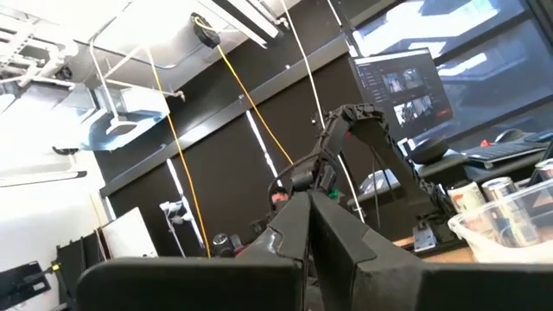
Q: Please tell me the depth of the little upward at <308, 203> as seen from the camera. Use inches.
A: 4 inches
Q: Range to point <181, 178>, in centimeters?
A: 395 centimeters
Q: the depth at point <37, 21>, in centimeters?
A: 232 centimeters
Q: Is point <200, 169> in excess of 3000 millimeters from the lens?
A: Yes
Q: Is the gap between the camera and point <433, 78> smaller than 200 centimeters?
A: Yes
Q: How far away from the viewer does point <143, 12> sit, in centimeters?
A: 267 centimeters
